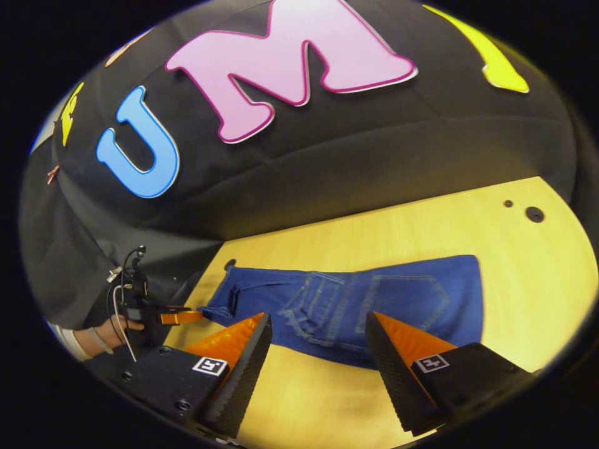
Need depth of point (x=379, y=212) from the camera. In this image, the depth of point (x=379, y=212) is roughly 47.5 cm.
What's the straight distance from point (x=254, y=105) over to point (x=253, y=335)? Point (x=254, y=105) and point (x=253, y=335) are 36.8 cm apart.
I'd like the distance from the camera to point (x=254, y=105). Along the camera's viewing axis, point (x=254, y=105) is 28.5 cm out.
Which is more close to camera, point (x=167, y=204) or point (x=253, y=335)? From the camera's viewpoint, the closer of point (x=167, y=204) and point (x=253, y=335) is point (x=253, y=335).
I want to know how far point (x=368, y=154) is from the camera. Along the camera's viewing axis, point (x=368, y=154) is 34.0 cm out.
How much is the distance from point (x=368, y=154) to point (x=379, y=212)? The actual distance between point (x=368, y=154) and point (x=379, y=212) is close to 19.2 cm.
